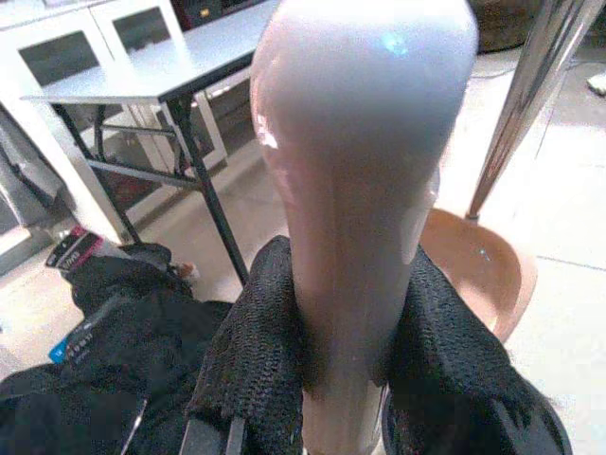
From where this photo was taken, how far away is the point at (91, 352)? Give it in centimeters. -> 81 centimeters
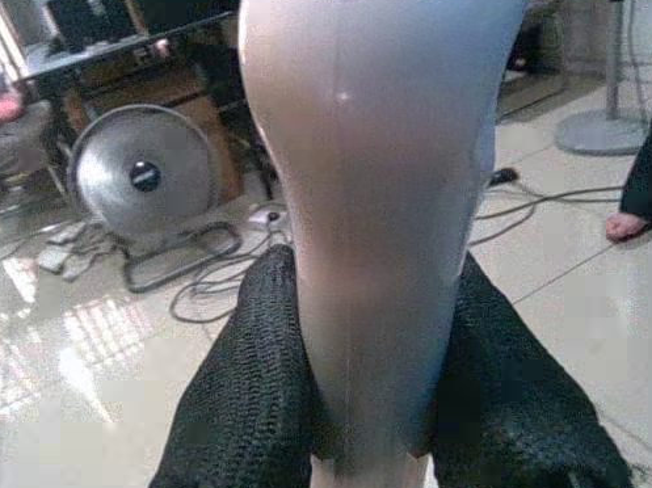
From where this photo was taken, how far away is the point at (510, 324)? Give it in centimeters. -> 7 centimeters
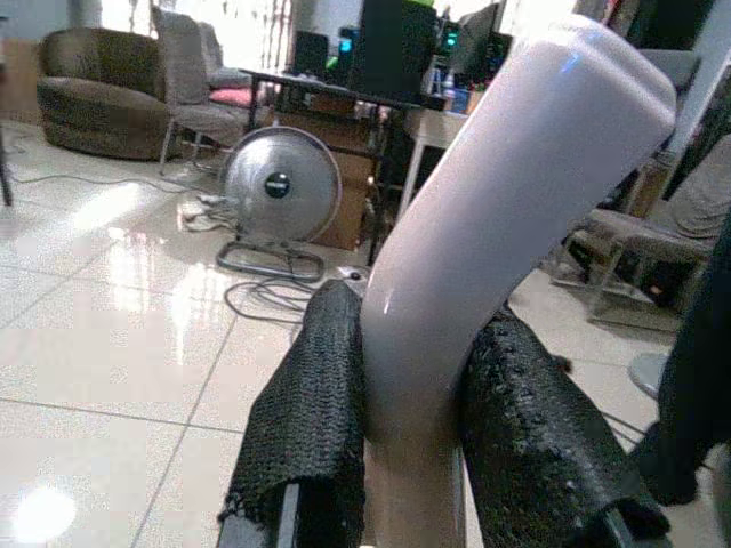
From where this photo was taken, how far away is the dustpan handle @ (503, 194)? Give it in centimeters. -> 7 centimeters
